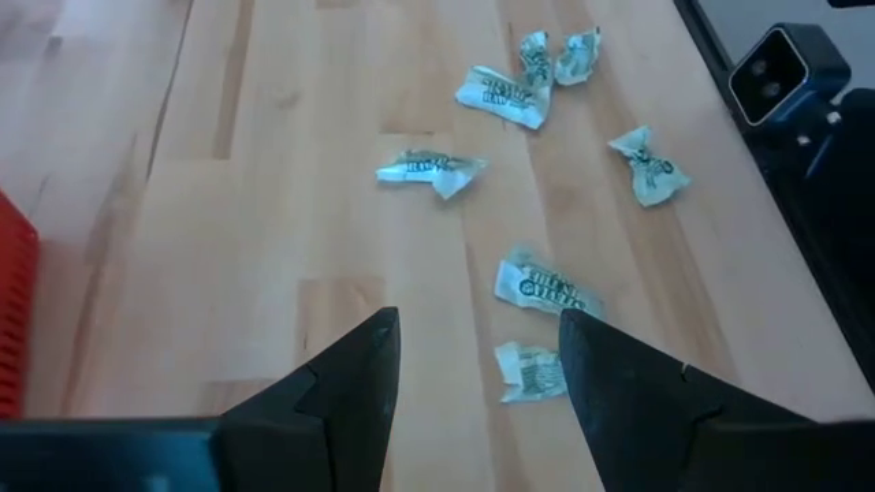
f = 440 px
### my fingertips and the red latticed basket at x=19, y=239: how far apart? [centimeters] Roughly is fine. Say it as you would aloud.
twenty-four centimetres

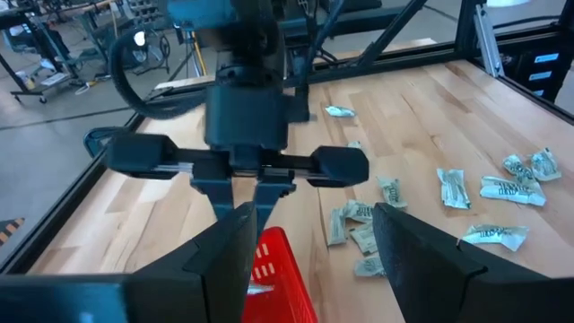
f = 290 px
### my fingertips and the red latticed basket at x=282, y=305: how far apart? [centimeters] Roughly is fine. Say it as you would aloud.
nineteen centimetres

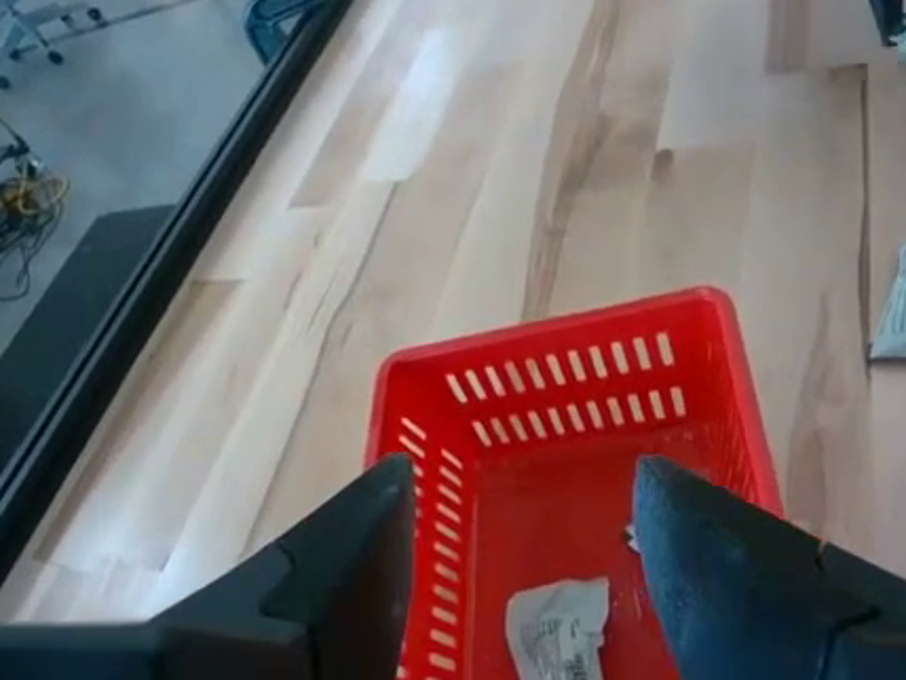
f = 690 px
### my fingertips and the basket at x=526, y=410: how far apart? [centimeters] Roughly is fine. Say it as you would aloud.
thirteen centimetres

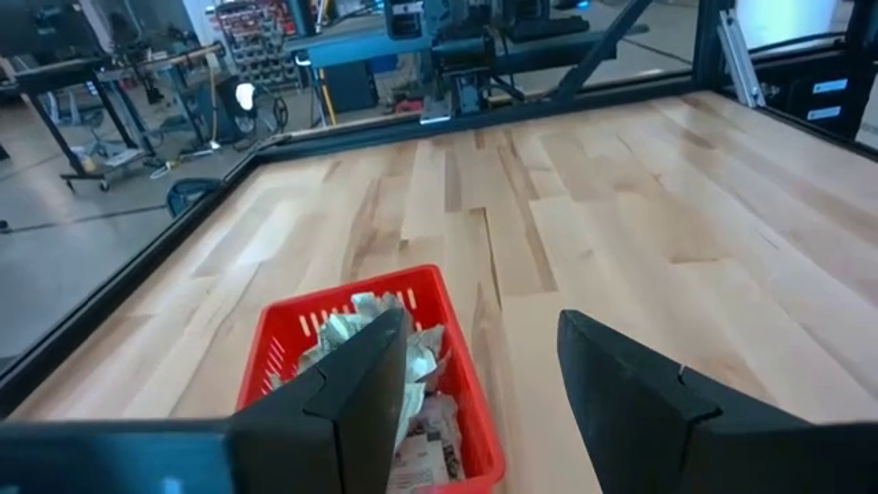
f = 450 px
### my fingertips and the red latticed bin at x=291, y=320: how far apart? [centimeters] Roughly is fine. Say it as you would aloud.
seventeen centimetres

